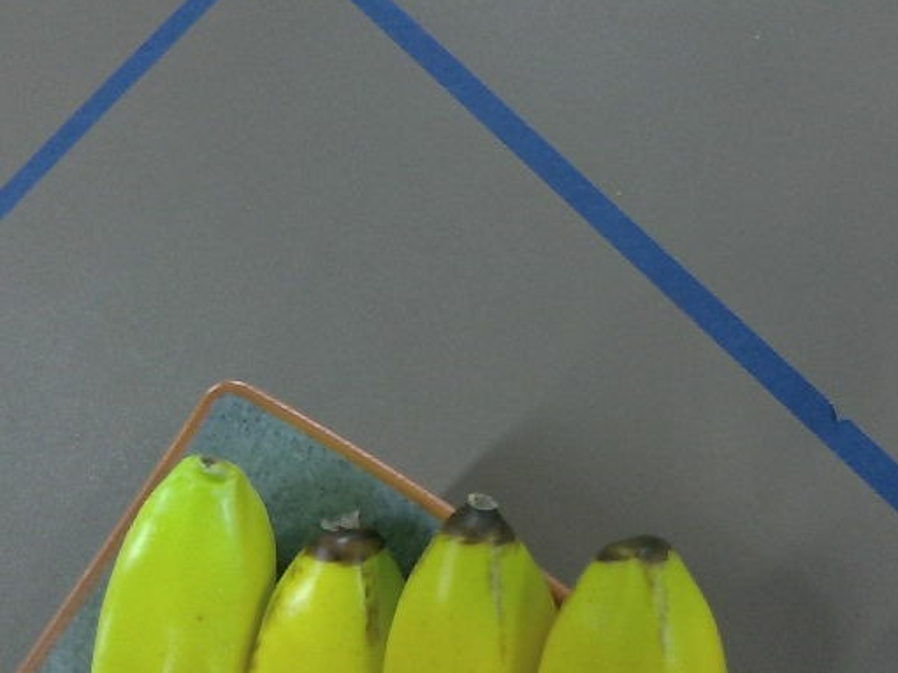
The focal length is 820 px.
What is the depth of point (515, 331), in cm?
26.4
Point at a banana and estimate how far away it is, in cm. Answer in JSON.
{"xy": [194, 575], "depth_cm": 18.9}
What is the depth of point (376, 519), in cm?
20.5
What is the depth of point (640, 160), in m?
0.265
